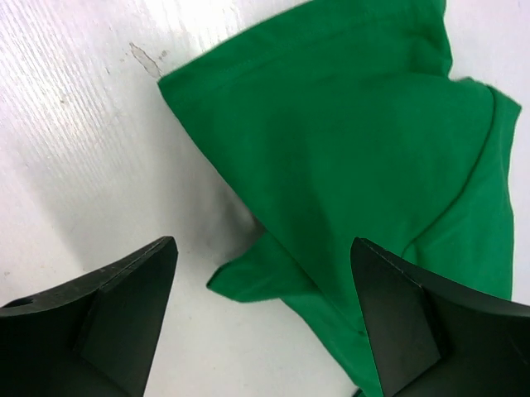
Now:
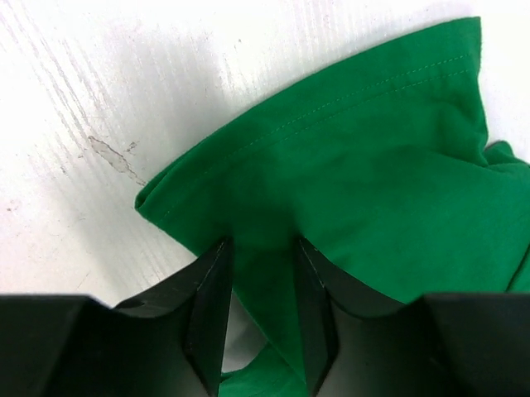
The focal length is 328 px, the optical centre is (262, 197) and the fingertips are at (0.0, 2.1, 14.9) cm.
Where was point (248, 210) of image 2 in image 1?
[255, 113]
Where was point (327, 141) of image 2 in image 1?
[319, 59]
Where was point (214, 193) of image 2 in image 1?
[228, 97]
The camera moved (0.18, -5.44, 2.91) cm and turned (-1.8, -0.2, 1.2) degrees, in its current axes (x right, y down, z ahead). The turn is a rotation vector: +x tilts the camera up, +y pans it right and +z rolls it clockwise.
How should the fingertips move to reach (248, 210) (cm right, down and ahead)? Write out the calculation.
Match in image 1: (255, 113)
Lens distortion: small
Without the rotation = (255, 113) rotated by (1.8, 0.2, -1.2) degrees = (254, 102)
Disparity in y = 102 - 210 = -108 px
Pixels from centre = 102 - 197 = -95 px
Depth = (focal length · move down - pixels from centre · move ahead) / disparity = (328 · (-5.44) - (-95) · 2.91) / (-108) = (-1784.32 - (-276.45)) / (-108) = -1507.87 / (-108) = 14.0 cm
Right of the camera = (x - centre x) · depth / focal length = (248 - 262) · 14.0 / 328 = -0.6 cm
Down from the camera = (y - centre y) · depth / focal length = (210 - 197) · 14.0 / 328 = 0.6 cm
From the fingertips = (right, down, depth) - fingertips = (-0.6, 0.6, 14.0) - (0.0, 2.1, 14.9) = (-0.6, -1.5, -0.9) cm
Between the fingers? maybe
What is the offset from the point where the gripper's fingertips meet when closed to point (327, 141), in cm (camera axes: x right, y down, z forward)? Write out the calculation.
Match in image 1: (319, 59)
Lens distortion: small
Without the rotation = (319, 59) rotated by (1.8, 0.2, -1.2) degrees = (318, 45)
Disparity in y = 45 - 141 = -96 px
Pixels from centre = 45 - 197 = -152 px
Depth = (focal length · move down - pixels from centre · move ahead) / disparity = (328 · (-5.44) - (-152) · 2.91) / (-96) = (-1784.32 - (-442.32)) / (-96) = -1342 / (-96) = 14.0 cm
Right of the camera = (x - centre x) · depth / focal length = (327 - 262) · 14.0 / 328 = 2.8 cm
Down from the camera = (y - centre y) · depth / focal length = (141 - 197) · 14.0 / 328 = -2.4 cm
From the fingertips = (right, down, depth) - fingertips = (2.8, -2.4, 14.0) - (0.0, 2.1, 14.9) = (2.8, -4.5, -0.9) cm
Between the fingers? no
